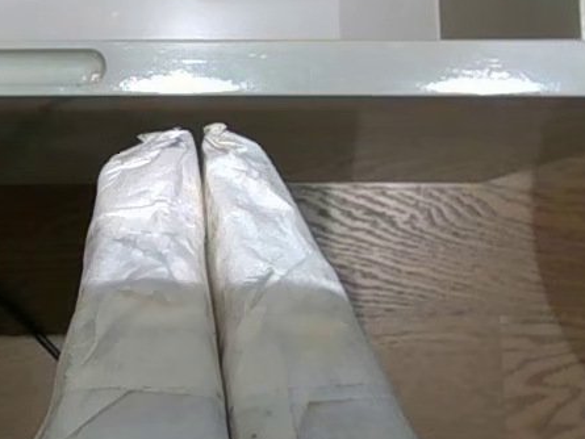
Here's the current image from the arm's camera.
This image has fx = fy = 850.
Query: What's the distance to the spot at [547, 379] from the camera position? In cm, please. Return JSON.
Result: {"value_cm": 89.0}
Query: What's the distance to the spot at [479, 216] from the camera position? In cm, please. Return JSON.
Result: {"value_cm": 89.6}
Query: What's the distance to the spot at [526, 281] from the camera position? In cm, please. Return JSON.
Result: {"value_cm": 89.7}
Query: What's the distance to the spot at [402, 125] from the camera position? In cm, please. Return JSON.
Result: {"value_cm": 34.4}
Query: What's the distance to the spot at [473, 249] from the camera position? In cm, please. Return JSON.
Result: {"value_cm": 89.2}
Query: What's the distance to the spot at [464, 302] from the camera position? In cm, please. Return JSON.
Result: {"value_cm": 88.4}
